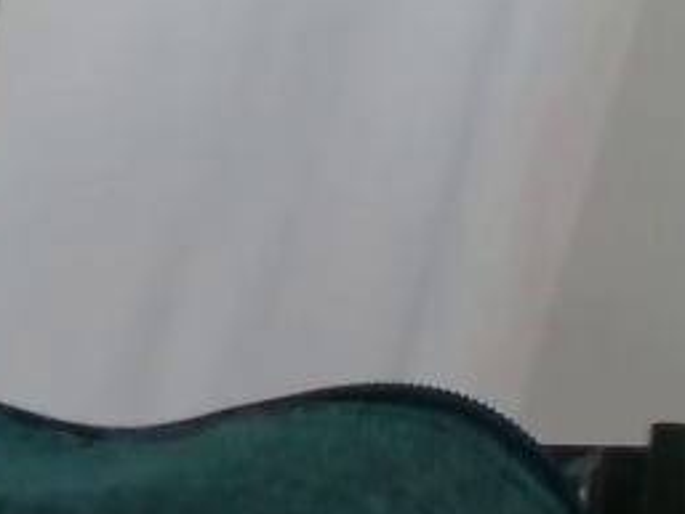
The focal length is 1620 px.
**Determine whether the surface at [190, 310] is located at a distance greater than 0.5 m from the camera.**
Yes

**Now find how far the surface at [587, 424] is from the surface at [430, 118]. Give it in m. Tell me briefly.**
About 0.66 m.

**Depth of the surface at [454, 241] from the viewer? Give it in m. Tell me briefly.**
The surface at [454, 241] sits about 1.34 m away.

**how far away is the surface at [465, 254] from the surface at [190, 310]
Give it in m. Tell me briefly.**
About 0.51 m.

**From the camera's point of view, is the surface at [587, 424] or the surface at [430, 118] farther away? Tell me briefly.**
The surface at [587, 424] is the farther one.

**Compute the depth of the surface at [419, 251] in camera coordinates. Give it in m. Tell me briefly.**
Estimated at 1.26 m.

